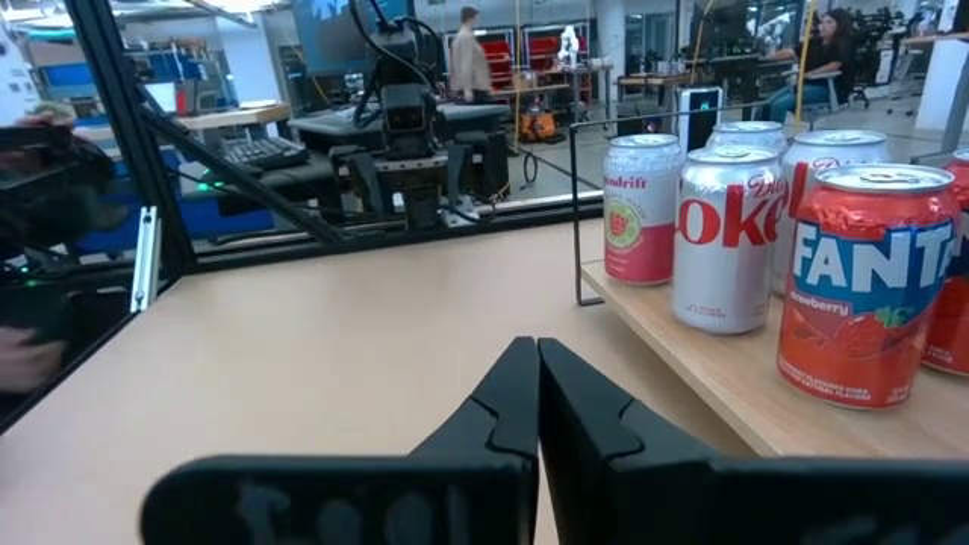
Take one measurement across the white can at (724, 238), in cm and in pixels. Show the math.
Real size ~ 5.8 cm
Opposite edges: (678, 231), (770, 245)
Apparent size = sqrt((770 - 678)**2 + (245 - 231)**2) = 93 px
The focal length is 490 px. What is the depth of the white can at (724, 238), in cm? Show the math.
Depth = focal length * real size / apparent size = 490 * 5.8 / 93 = 30.6 cm
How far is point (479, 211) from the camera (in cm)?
79.3
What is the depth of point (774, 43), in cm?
403.4
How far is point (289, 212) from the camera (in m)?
0.701
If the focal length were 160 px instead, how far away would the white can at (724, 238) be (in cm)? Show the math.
Depth = focal length * real size / apparent size = 160 * 5.8 / 93 = 10.0 cm
